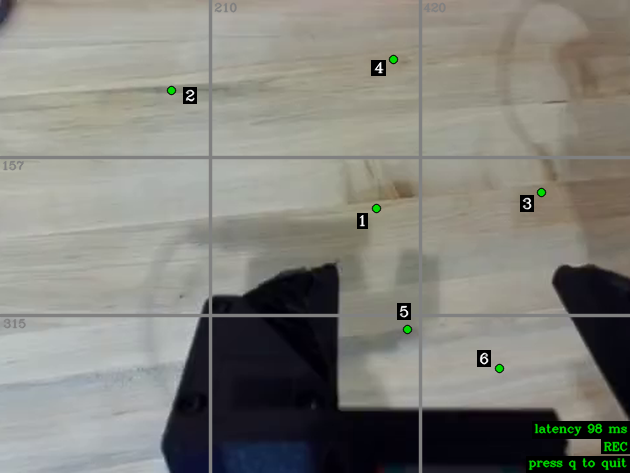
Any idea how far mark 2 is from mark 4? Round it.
Roughly 9 in

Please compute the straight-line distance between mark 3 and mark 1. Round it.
Roughly 7 in

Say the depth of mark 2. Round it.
Roughly 19 in

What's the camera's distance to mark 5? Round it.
Roughly 20 in

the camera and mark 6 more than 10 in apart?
Yes

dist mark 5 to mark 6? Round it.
Roughly 4 in

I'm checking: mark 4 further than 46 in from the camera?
No

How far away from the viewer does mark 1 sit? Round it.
Roughly 20 in

